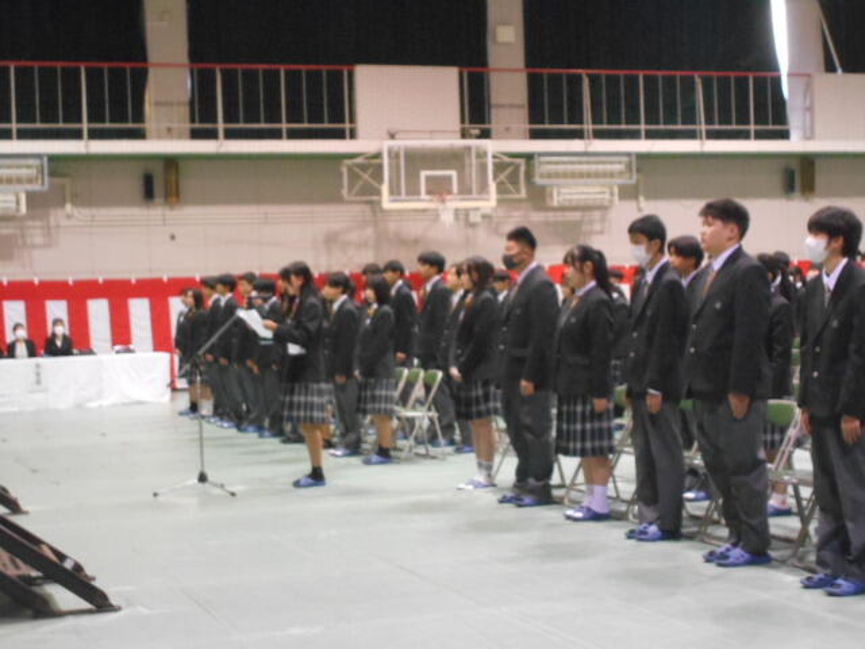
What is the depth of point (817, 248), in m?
6.955
